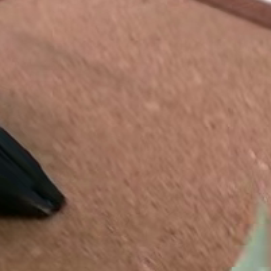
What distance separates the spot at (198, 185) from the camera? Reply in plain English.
That's 7.4 inches.
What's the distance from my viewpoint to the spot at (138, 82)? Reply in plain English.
Depth: 9.4 inches.
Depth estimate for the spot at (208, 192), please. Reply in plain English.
It's about 7.3 inches away.
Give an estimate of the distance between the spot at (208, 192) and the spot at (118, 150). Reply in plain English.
It's about 1.5 inches.
